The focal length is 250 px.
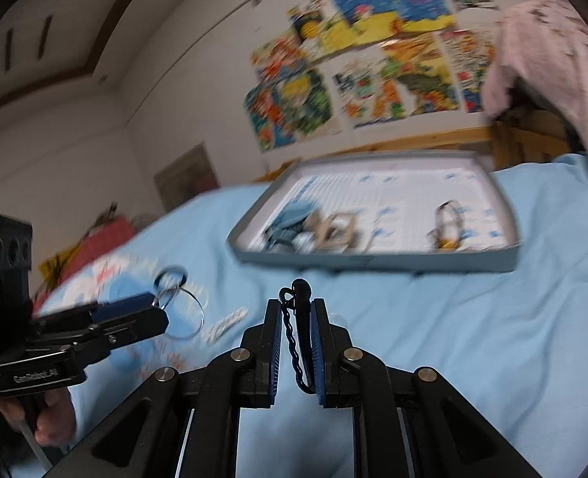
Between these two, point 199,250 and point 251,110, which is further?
point 251,110

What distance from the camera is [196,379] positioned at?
5.9cm

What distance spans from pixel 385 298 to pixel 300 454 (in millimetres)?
151

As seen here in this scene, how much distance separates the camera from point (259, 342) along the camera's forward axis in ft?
0.242

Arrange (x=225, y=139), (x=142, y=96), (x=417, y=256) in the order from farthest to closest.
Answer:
1. (x=142, y=96)
2. (x=225, y=139)
3. (x=417, y=256)

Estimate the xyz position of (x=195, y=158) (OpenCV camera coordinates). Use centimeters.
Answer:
(-73.8, -60.7, 168.4)

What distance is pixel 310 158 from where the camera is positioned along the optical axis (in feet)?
4.069

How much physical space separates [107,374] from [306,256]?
0.270m

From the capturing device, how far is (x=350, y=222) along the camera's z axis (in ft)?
0.907

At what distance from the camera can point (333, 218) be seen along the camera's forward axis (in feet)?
0.960

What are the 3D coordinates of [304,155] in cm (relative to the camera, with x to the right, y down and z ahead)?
(5.3, -44.1, 125.3)

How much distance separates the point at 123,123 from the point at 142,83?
2.095 feet

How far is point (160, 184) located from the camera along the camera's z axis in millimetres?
2106

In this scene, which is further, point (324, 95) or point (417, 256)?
point (324, 95)

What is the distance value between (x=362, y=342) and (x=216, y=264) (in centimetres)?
24.1

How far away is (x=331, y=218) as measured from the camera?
0.292m

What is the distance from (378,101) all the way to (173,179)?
1773 mm

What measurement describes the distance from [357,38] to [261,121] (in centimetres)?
70.3

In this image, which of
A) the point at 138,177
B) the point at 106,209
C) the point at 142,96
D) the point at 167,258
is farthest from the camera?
the point at 138,177

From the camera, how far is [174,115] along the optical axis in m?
1.583

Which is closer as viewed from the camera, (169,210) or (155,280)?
(155,280)

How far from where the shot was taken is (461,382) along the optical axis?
0.102 metres

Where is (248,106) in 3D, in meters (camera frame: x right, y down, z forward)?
(-0.261, -0.767, 1.260)
